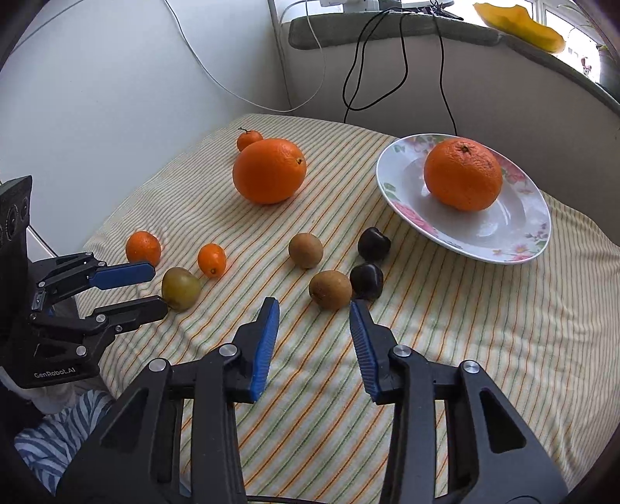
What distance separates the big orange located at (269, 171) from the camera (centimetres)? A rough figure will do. 20
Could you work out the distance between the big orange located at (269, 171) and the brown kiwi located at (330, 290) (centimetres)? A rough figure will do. 12
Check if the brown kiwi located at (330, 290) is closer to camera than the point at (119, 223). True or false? true
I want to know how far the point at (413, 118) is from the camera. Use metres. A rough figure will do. 0.38
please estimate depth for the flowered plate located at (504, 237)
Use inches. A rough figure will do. 6
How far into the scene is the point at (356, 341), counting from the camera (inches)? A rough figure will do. 4
